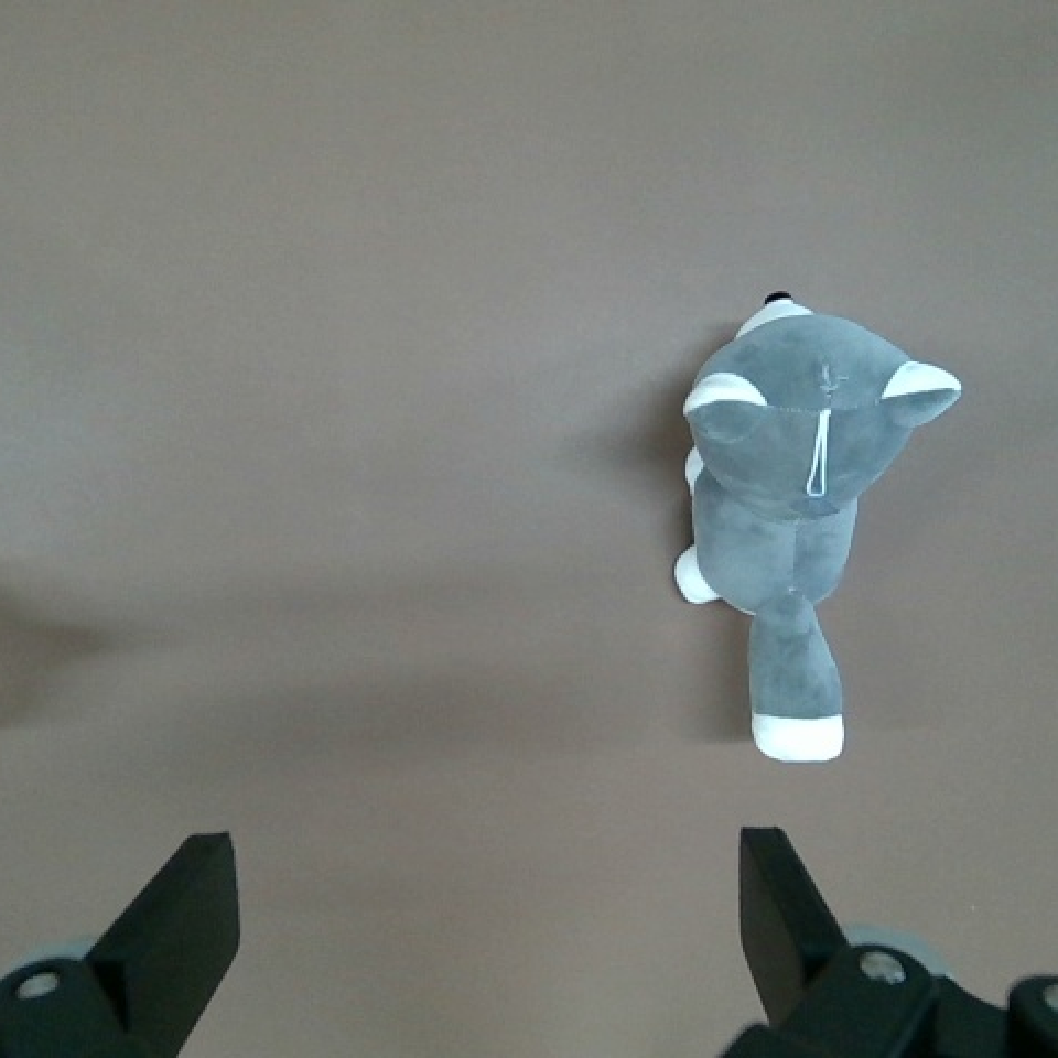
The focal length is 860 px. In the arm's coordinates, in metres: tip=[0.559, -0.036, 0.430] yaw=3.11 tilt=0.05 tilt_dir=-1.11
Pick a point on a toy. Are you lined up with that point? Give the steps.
Toy: pixel (801, 408)
Going straight down, the gripper lands at: (540, 576)
Offset right in the picture ≈ 0.136 m
Offset up in the picture ≈ 0.102 m
Picture right, in the arm's axes = (cos(yaw), sin(yaw)) = (cos(3.11), sin(3.11)) = (-1.000, 0.032)
Picture up, in the arm's axes = (-sin(yaw), cos(yaw)) = (-0.032, -1.000)
Move = offset right * picture right + offset up * picture up = 0.136 * (-1.000, 0.032) + 0.102 * (-0.032, -1.000) = (-0.139, -0.098) m
Goal = tip + move = (0.559, -0.036) + (-0.139, -0.098) = (0.420, -0.134) m
Length of the move = sqrt((-0.139)^2 + (-0.098)^2) = 0.170 m
Lined up (within 0.02 m)? 0.170 >= 0.02, so no
